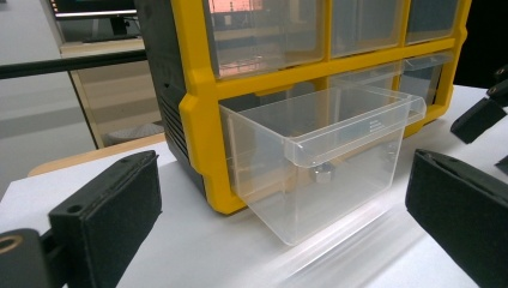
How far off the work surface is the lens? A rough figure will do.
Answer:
6 inches
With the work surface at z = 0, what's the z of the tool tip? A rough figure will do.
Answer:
4 inches
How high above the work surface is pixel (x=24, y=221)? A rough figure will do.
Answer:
0 inches
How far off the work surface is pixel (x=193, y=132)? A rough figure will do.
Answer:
4 inches
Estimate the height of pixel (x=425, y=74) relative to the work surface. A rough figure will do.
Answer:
3 inches
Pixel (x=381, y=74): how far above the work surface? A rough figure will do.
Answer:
4 inches
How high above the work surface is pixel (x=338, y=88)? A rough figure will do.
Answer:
4 inches
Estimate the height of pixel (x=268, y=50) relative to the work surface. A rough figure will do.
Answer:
5 inches
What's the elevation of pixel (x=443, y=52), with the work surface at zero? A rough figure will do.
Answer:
4 inches
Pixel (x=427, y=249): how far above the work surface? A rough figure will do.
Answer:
0 inches
